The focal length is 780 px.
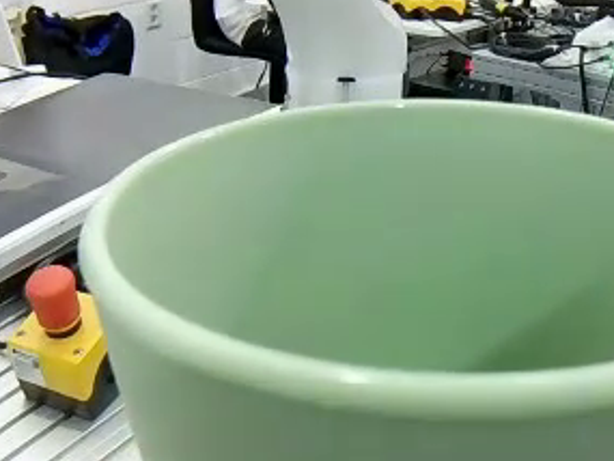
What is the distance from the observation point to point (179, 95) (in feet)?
3.575

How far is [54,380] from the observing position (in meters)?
0.558

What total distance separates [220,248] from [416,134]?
0.115 ft

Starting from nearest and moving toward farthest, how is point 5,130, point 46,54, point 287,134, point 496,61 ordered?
point 287,134 → point 5,130 → point 496,61 → point 46,54

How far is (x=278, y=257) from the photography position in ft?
0.393

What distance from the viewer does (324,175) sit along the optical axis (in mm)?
120

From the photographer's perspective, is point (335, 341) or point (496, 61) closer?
point (335, 341)

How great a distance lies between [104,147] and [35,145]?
0.318 feet

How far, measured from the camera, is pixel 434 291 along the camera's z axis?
12.9 cm

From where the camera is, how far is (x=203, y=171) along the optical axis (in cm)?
10.7

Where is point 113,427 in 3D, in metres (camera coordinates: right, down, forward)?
(-0.150, 0.144, 0.567)

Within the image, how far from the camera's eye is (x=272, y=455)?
6.1 cm

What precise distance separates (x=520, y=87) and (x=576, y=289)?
162.3cm

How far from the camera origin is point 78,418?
573mm

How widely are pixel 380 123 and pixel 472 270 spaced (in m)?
0.029

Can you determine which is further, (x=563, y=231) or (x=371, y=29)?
(x=371, y=29)

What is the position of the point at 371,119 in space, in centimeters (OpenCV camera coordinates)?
(1.0, -1.7, 11.9)
